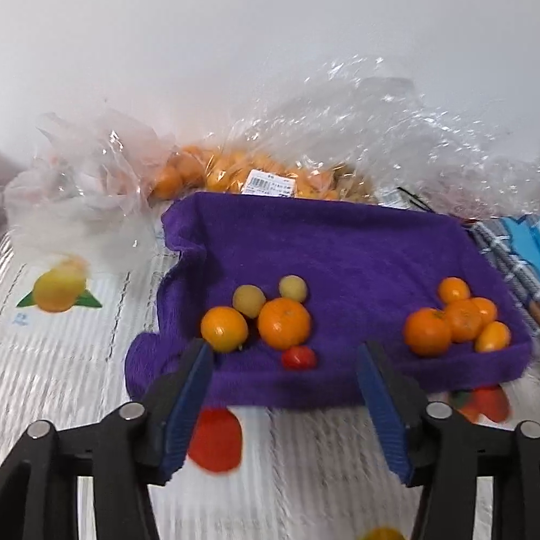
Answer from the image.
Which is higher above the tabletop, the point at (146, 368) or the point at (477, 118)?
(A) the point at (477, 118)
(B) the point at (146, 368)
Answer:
A
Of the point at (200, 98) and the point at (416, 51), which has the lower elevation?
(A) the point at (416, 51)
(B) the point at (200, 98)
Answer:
B
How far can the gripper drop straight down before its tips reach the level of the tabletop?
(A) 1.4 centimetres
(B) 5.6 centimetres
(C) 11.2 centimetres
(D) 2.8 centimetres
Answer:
C
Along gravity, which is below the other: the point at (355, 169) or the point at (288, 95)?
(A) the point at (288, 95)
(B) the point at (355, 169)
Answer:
B
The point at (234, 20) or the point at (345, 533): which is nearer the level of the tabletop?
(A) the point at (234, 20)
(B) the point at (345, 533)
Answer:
B
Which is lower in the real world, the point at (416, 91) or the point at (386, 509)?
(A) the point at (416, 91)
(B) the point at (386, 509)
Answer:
B
